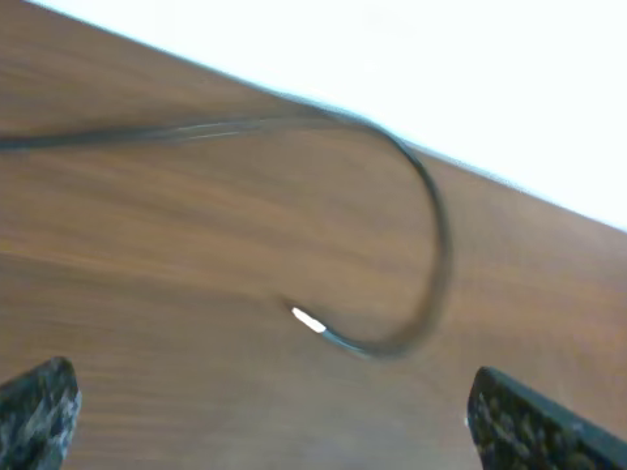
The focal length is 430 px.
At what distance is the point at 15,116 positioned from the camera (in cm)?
22.5

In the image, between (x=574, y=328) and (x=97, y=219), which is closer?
(x=97, y=219)

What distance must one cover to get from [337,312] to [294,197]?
9.0 centimetres

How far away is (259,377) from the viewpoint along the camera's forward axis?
27.5cm

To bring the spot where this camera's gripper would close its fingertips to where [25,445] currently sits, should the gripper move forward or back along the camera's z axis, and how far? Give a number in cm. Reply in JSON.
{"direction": "back", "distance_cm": 2.2}

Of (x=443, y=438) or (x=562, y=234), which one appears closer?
(x=443, y=438)

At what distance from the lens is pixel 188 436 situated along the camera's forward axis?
0.25m

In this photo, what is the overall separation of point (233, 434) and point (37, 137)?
0.21m

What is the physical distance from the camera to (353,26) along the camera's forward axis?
9.70 inches

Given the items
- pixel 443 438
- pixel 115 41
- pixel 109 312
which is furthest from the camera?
pixel 443 438

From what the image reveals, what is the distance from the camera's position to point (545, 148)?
1.222 feet

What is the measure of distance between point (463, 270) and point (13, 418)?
0.37 meters

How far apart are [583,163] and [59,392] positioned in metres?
0.44

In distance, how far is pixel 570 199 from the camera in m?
0.48

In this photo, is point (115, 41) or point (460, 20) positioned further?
point (115, 41)

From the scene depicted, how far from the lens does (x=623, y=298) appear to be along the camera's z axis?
0.52 m

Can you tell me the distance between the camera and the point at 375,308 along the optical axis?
0.33 meters

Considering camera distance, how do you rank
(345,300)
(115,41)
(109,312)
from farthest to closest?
(345,300) > (115,41) > (109,312)

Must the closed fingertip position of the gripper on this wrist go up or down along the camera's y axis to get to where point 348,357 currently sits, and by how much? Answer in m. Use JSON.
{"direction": "down", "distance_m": 0.056}

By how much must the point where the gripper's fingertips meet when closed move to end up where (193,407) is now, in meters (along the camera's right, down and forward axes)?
(-0.064, 0.071, 0.156)

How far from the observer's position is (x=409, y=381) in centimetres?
33.9

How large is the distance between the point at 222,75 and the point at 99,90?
0.08 m

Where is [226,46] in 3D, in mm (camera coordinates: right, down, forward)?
(-56, -121, 267)

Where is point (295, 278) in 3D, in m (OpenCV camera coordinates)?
(-0.013, 0.031, 0.301)

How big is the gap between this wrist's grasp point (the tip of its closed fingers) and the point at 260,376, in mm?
193

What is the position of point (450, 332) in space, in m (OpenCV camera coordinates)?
(0.115, 0.083, 0.370)

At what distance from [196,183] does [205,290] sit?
0.07 m
